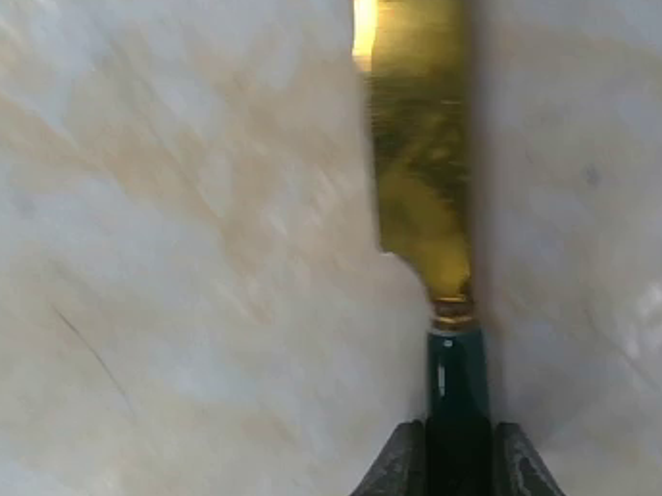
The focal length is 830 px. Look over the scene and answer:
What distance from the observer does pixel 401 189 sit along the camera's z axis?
131 mm

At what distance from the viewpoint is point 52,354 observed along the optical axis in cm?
15.4

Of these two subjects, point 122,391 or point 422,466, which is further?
point 122,391

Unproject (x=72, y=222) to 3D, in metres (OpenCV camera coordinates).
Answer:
(-0.041, -0.004, 0.145)

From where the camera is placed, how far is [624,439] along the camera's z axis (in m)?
0.138

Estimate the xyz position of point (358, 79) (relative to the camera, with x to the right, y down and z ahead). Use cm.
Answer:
(0.5, -2.5, 12.8)

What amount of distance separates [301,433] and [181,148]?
53mm

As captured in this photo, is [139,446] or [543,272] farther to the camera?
[139,446]

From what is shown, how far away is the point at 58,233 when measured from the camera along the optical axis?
14.7 centimetres

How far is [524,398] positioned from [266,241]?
51 mm

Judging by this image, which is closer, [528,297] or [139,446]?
[528,297]

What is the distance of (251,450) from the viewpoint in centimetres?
15.3

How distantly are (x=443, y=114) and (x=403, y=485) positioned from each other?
5.5 cm

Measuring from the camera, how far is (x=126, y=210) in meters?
0.143

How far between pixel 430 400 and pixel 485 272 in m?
0.025

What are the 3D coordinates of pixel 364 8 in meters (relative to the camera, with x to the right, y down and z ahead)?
(0.005, -0.034, 0.124)

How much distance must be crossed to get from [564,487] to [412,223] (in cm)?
5.6

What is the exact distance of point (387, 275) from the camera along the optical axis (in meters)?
0.137

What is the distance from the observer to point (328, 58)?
0.129 metres

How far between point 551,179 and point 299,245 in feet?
0.137

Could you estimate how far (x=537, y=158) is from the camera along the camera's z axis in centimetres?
12.6
